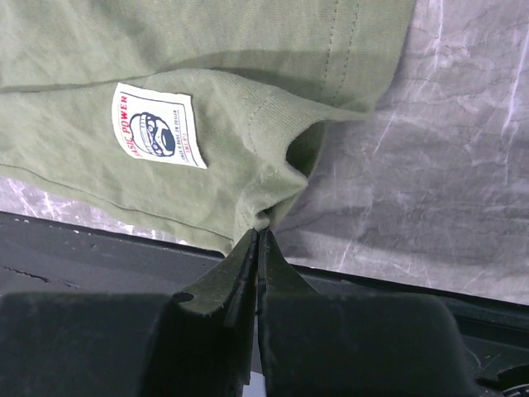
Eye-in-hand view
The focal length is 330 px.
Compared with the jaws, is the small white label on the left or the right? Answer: Left.
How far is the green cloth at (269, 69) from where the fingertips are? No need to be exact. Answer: About 7 cm.
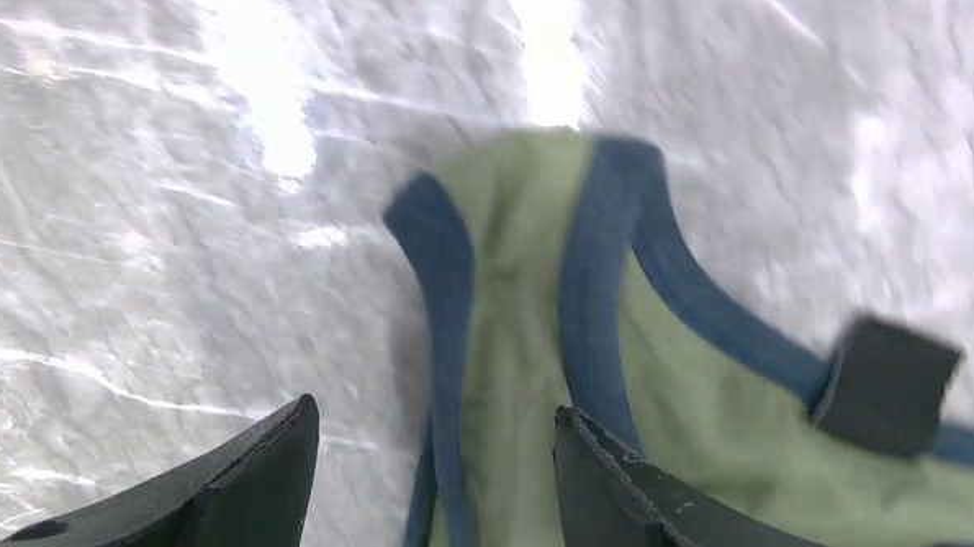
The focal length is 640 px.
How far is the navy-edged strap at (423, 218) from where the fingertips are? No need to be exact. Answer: About 6 cm.
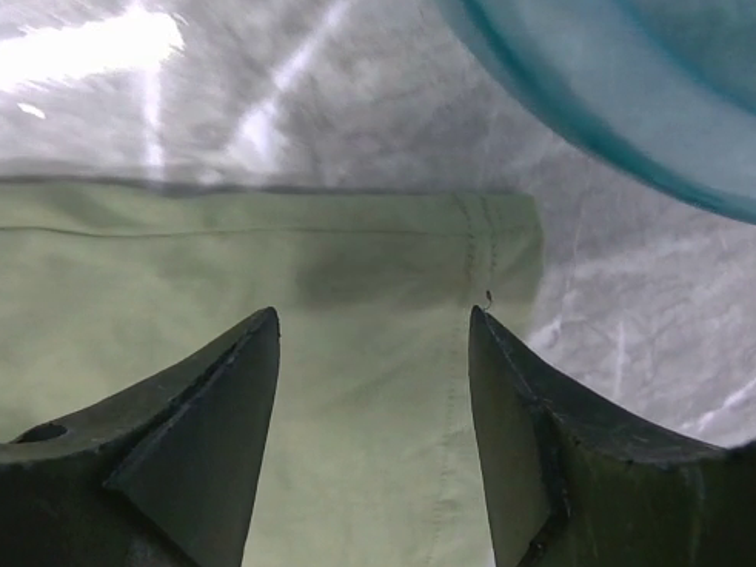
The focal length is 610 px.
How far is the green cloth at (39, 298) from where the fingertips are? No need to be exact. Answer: About 9 cm.
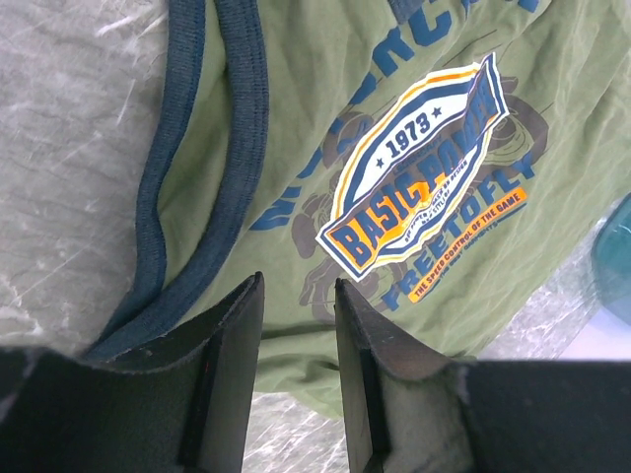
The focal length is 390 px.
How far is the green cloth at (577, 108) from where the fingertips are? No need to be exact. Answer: About 34 cm.
